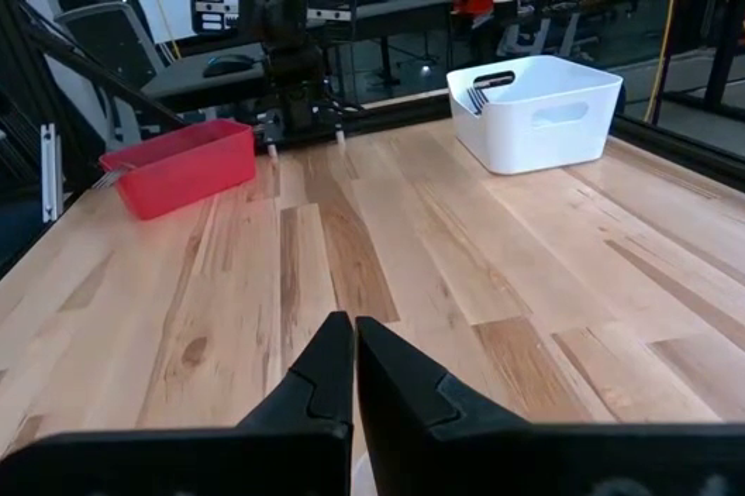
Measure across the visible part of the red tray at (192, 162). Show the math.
Actual span ≈ 18.1 cm
Edges: (118, 189), (252, 143)
Apparent span = √((252 − 118)² + (189 − 143)²) = 142 px
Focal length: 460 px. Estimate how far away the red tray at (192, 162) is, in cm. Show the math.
Depth = focal length × actual span / apparent span = 460 × 18.1 / 142 = 58.6 cm
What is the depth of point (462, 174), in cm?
52.7
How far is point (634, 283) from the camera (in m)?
0.321
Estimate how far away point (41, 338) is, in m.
0.391
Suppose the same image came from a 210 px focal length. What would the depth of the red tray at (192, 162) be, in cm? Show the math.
Depth = focal length × actual span / apparent span = 210 × 18.1 / 142 = 26.8 cm
